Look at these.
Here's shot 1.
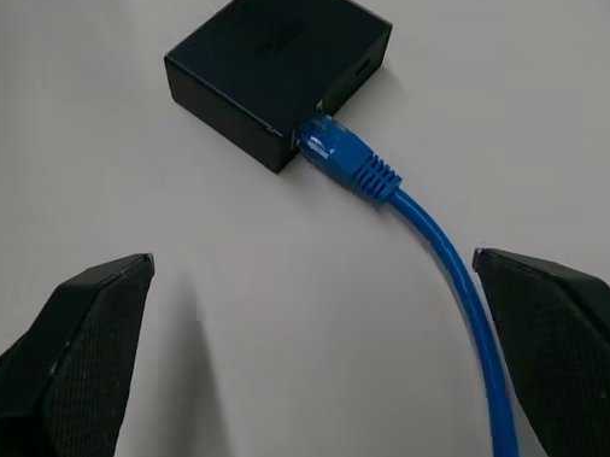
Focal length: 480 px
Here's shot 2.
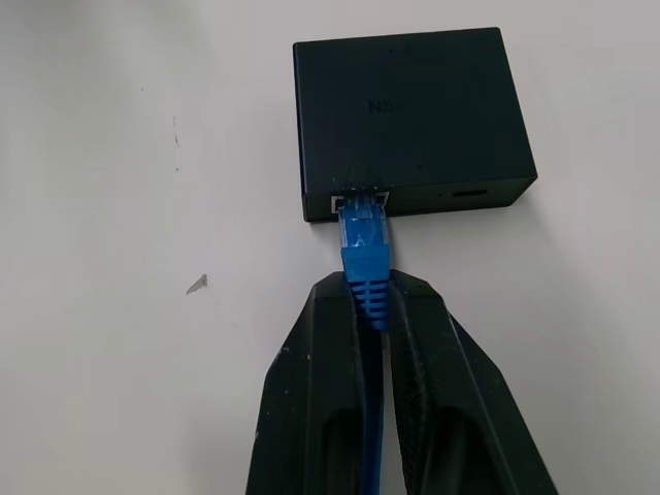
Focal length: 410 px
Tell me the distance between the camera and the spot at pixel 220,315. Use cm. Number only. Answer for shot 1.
11.8
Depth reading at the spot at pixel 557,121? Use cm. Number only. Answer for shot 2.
11.9
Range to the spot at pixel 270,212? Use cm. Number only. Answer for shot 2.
11.5
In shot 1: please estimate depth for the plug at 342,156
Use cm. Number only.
12.8
